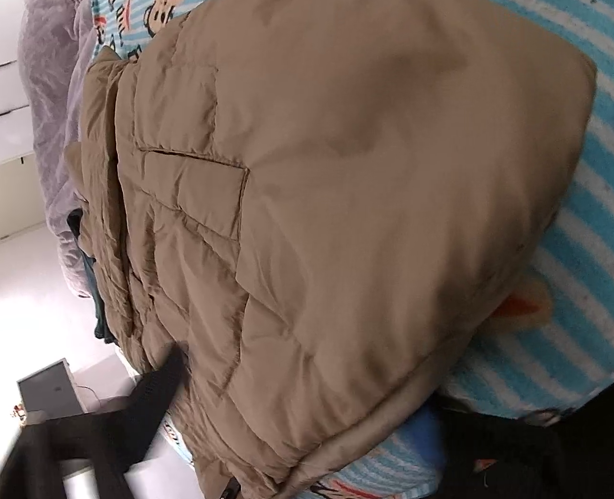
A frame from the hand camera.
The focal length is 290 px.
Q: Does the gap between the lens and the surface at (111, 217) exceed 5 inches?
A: yes
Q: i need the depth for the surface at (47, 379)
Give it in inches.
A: 46.0 inches
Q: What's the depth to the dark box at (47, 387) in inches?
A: 44.8 inches
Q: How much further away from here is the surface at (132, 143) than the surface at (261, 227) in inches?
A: 3.5 inches
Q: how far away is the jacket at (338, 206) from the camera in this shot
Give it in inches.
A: 3.2 inches
